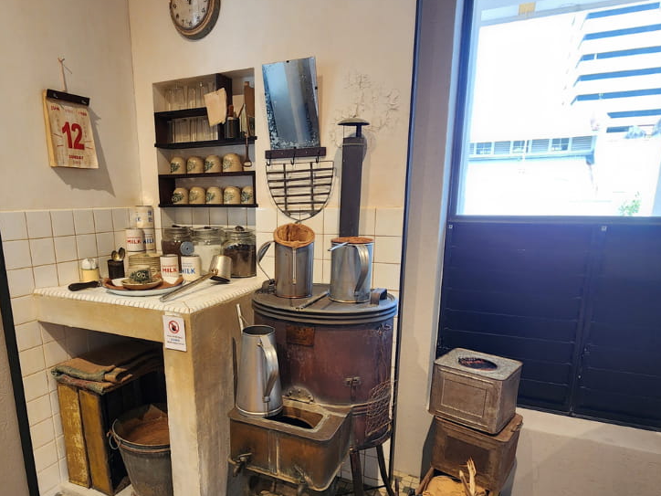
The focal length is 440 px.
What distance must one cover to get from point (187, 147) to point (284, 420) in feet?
4.98

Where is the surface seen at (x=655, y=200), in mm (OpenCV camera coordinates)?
(1269, -163, 2010)

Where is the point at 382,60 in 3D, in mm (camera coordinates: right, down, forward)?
(185, -732, 1944)

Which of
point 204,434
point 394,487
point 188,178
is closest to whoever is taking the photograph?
point 204,434

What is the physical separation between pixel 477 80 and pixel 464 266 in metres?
0.82

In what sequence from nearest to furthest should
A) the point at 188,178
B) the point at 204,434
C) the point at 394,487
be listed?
the point at 204,434 → the point at 394,487 → the point at 188,178

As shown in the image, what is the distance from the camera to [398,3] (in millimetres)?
1910

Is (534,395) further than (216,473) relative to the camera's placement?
Yes

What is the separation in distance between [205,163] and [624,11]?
6.13 ft

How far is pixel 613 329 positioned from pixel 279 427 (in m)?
1.49

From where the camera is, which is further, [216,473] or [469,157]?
[469,157]

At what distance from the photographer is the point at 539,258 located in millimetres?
2059

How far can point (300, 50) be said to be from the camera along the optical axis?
204cm

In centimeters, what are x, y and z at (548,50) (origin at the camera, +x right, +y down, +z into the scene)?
(89, -81, 217)

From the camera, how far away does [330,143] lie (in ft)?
6.68

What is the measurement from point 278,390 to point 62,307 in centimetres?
102

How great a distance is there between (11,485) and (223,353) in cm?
117

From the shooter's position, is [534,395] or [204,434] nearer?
[204,434]

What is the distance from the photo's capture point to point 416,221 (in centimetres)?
205

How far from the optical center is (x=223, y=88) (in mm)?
2199

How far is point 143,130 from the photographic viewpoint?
232cm

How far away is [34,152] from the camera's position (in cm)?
177

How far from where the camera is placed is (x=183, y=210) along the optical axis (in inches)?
94.4
